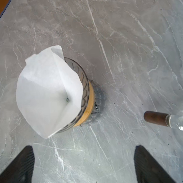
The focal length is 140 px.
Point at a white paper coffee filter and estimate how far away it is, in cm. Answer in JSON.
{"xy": [47, 92], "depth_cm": 23.4}
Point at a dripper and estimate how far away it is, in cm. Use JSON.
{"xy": [87, 90], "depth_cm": 19.9}
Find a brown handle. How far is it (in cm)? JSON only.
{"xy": [157, 117], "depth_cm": 25.5}
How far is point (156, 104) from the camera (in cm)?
32.5
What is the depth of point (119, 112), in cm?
34.0
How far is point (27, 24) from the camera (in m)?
0.499
